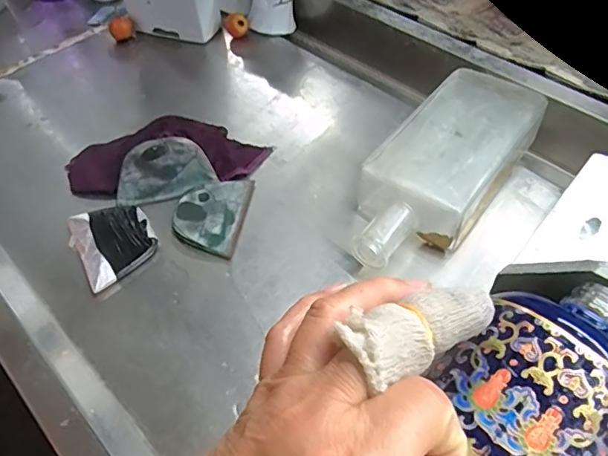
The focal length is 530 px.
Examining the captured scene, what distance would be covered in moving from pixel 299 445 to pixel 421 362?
0.051 meters

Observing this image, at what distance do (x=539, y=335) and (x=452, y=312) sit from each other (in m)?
0.044

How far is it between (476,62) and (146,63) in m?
0.374

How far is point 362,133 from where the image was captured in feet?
1.680

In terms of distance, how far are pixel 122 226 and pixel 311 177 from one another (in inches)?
6.68

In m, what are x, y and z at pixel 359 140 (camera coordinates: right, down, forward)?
(0.053, -0.084, 0.505)

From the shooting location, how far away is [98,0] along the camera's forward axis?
73.5 centimetres

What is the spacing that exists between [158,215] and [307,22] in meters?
0.330

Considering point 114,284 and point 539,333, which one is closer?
point 539,333

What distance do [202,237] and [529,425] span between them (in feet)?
0.961

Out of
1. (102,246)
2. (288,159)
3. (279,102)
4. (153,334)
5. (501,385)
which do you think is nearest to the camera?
(501,385)

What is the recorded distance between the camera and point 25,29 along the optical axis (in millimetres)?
693

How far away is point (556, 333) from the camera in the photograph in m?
0.205

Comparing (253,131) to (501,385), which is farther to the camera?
(253,131)

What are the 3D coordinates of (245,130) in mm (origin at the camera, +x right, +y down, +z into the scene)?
(-58, -98, 527)

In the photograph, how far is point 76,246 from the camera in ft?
1.416

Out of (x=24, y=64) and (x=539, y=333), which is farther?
(x=24, y=64)

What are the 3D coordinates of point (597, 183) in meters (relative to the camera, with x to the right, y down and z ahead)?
(0.218, -0.033, 0.391)

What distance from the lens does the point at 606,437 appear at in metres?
0.192

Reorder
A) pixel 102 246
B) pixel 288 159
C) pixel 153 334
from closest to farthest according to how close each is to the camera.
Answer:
1. pixel 153 334
2. pixel 102 246
3. pixel 288 159

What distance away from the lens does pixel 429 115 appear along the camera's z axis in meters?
0.452

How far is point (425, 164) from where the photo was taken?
0.412 meters

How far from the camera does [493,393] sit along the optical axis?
0.199 meters
